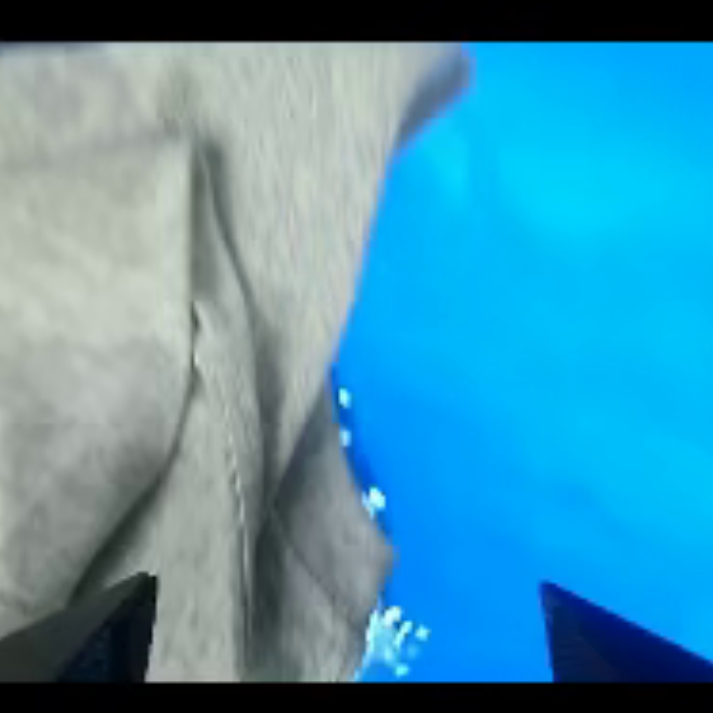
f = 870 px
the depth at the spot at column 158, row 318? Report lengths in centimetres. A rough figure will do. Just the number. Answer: 25
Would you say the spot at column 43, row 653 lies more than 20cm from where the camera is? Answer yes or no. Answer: No.
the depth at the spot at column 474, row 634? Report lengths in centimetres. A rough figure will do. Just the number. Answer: 24
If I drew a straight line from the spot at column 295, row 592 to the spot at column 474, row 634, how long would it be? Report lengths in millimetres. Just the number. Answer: 51
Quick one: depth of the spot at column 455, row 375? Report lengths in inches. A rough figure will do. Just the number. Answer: 10
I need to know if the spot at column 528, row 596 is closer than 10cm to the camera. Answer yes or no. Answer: No.
